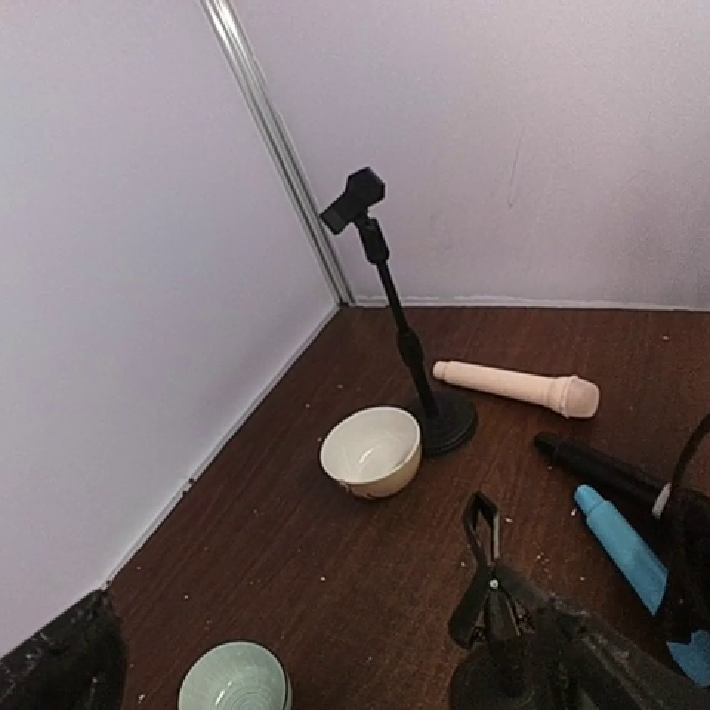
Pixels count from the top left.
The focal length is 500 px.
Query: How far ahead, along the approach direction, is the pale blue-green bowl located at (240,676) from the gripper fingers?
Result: Roughly 0.189 meters ahead of the tips.
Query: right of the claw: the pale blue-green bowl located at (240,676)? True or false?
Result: False
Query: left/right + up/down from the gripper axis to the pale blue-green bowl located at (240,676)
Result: Shift 0.082 meters left and 0.348 meters down.
